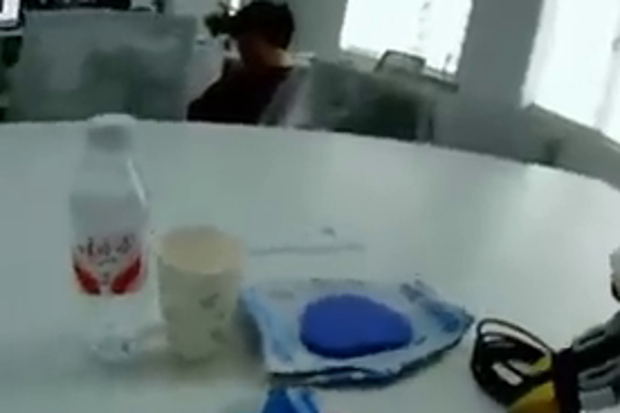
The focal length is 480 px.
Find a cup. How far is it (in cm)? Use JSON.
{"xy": [201, 261], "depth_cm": 34.3}
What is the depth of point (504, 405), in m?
0.373
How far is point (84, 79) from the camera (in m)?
1.035
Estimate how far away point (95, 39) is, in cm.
101.8
